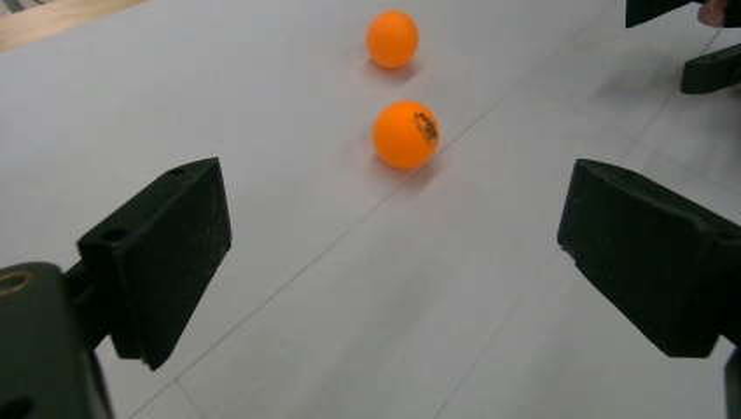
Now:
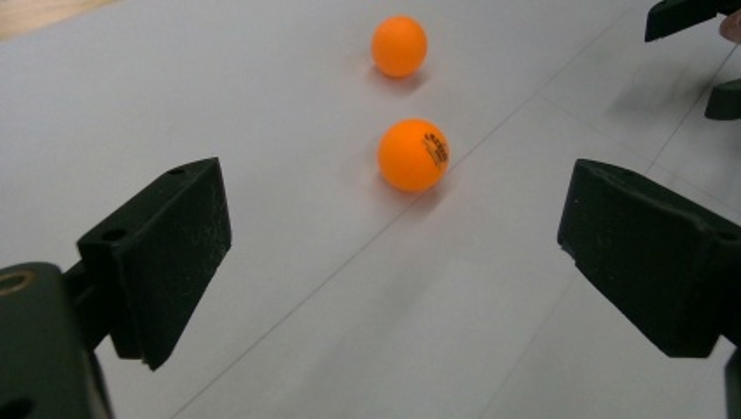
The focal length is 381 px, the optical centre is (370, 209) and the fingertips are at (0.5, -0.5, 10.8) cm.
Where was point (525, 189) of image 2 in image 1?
[514, 167]
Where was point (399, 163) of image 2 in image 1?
[392, 142]
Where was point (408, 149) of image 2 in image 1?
[400, 129]
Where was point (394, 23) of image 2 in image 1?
[386, 18]
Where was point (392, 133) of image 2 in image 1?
[385, 115]
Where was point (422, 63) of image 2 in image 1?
[414, 55]
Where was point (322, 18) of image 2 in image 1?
[320, 18]
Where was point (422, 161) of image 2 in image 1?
[413, 139]
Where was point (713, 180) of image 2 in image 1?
[695, 156]
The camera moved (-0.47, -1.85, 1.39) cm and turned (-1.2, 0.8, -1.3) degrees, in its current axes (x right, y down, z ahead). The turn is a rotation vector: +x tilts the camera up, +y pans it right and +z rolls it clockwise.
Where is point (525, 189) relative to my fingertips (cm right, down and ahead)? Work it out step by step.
In image 1: (514, 167)
Lens distortion: small
Without the rotation = (514, 167) rotated by (1.2, -0.8, 1.3) degrees = (509, 162)
Disparity in y = 162 − 189 = -27 px
Pixels from centre = 162 − 209 = -47 px
Depth = (focal length × move down − pixels from centre × move ahead) ÷ disparity = (381 × (-1.85) − (-47) × 1.39) ÷ (-27) = (-704.85 − (-65.33)) ÷ (-27) = -639.52 ÷ (-27) = 23.7 cm
Right of the camera = (x − centre x) × depth ÷ focal length = (525 − 370) × 23.7 ÷ 381 = 9.6 cm
Down from the camera = (y − centre y) × depth ÷ focal length = (189 − 209) × 23.7 ÷ 381 = -1.2 cm
Offset = (right, down, depth) − fingertips = (9.6, -1.2, 23.7) − (0.5, -0.5, 10.8) = (9.1, -0.7, 12.9) cm
Between the fingers? no
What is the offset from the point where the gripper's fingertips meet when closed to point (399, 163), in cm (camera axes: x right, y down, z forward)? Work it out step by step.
In image 1: (392, 142)
Lens distortion: small
Without the rotation = (392, 142) rotated by (1.2, -0.8, 1.3) degrees = (388, 134)
Disparity in y = 134 − 163 = -29 px
Pixels from centre = 134 − 209 = -75 px
Depth = (focal length × move down − pixels from centre × move ahead) ÷ disparity = (381 × (-1.85) − (-75) × 1.39) ÷ (-29) = (-704.85 − (-104.25)) ÷ (-29) = -600.6 ÷ (-29) = 20.7 cm
Right of the camera = (x − centre x) × depth ÷ focal length = (399 − 370) × 20.7 ÷ 381 = 1.6 cm
Down from the camera = (y − centre y) × depth ÷ focal length = (163 − 209) × 20.7 ÷ 381 = -2.5 cm
Offset = (right, down, depth) − fingertips = (1.6, -2.5, 20.7) − (0.5, -0.5, 10.8) = (1.1, -2.0, 9.9) cm
Between the fingers? no
